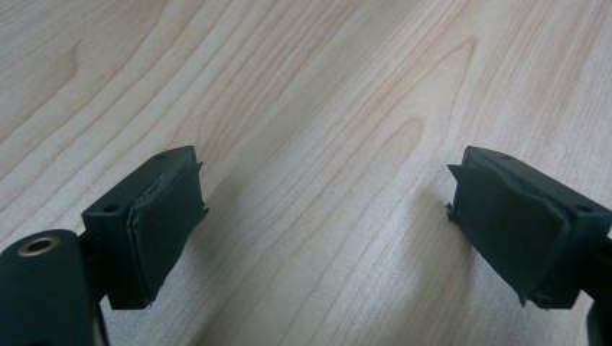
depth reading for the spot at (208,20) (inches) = 5.4
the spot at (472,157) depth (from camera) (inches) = 3.3
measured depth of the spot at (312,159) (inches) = 4.4
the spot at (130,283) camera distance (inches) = 2.6
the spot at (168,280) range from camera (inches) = 3.8
